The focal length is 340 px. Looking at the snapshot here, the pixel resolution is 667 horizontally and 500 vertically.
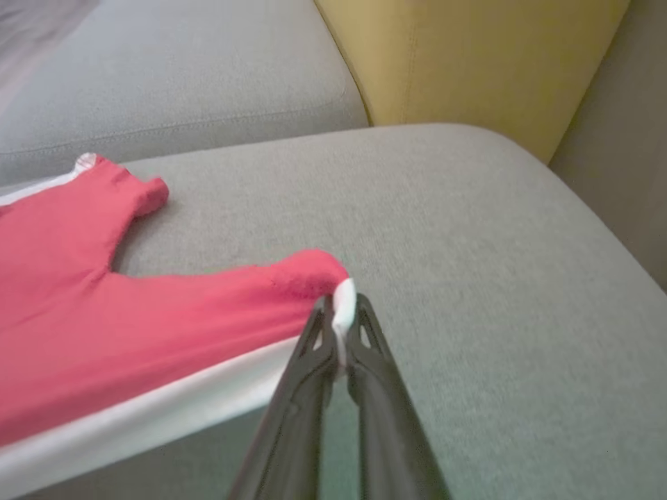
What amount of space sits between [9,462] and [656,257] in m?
0.779

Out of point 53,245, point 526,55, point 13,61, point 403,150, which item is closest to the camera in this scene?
point 53,245

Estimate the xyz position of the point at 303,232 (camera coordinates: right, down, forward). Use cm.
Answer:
(-2.3, -1.3, 26.3)

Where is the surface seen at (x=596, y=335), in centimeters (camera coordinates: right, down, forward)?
(16.6, 5.3, 20.7)

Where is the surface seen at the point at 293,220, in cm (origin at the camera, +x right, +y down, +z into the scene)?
(-3.1, -2.3, 27.3)

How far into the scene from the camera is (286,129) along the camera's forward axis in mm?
496

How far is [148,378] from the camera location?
163 millimetres

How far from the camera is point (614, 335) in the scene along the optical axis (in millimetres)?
207

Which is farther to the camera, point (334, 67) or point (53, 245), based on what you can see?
point (334, 67)

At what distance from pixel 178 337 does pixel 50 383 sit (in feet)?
0.211

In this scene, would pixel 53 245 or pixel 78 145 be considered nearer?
pixel 53 245

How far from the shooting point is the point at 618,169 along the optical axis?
1.600 ft

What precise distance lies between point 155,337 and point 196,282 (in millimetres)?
39

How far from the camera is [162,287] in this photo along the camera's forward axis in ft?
0.678

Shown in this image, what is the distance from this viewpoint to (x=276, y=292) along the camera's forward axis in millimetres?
182

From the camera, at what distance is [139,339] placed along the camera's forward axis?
0.589 ft

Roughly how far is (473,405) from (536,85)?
1.550 feet

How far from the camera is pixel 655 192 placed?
451mm

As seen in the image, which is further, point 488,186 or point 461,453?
point 488,186

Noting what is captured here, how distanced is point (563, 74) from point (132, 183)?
1.780 feet

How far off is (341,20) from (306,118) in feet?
0.854

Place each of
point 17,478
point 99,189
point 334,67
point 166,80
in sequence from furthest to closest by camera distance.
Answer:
point 334,67 → point 166,80 → point 99,189 → point 17,478

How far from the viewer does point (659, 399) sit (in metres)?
0.180
